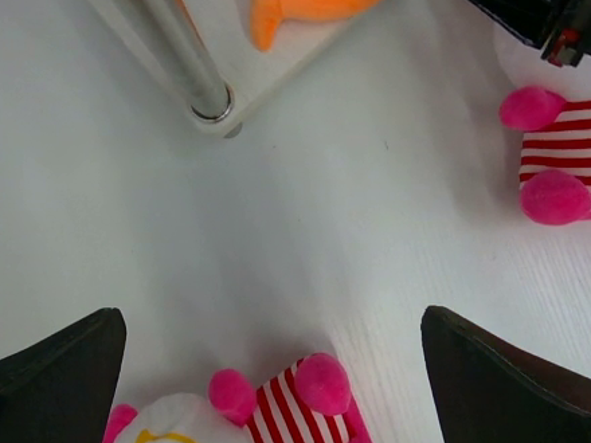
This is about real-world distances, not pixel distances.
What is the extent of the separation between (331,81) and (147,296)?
0.221 metres

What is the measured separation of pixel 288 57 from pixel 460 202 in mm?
169

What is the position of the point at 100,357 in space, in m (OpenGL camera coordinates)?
(-0.049, -0.034, -0.126)

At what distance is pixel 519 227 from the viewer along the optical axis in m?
0.404

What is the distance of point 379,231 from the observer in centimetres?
40.6

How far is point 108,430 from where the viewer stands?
13.86 inches

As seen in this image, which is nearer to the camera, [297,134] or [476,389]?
[476,389]

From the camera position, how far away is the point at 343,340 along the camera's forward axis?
0.402 metres

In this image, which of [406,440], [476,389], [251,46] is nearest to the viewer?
[476,389]

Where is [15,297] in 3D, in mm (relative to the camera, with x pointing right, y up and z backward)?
(-227, -61, -409)

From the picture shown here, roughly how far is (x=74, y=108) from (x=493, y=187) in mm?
333

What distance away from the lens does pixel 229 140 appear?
41.2 cm

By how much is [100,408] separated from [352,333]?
29.4 cm

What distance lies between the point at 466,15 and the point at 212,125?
217 millimetres

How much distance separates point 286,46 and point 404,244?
169 mm

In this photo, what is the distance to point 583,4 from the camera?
0.757ft

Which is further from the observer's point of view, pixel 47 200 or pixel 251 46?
pixel 47 200

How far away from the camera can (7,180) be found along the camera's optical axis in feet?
1.360

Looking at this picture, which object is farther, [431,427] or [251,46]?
[431,427]

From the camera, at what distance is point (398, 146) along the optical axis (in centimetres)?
41.0

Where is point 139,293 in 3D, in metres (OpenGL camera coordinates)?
(-0.124, -0.057, -0.407)

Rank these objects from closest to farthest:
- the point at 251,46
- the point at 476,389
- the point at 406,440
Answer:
the point at 476,389 < the point at 251,46 < the point at 406,440

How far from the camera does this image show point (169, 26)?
0.699 ft
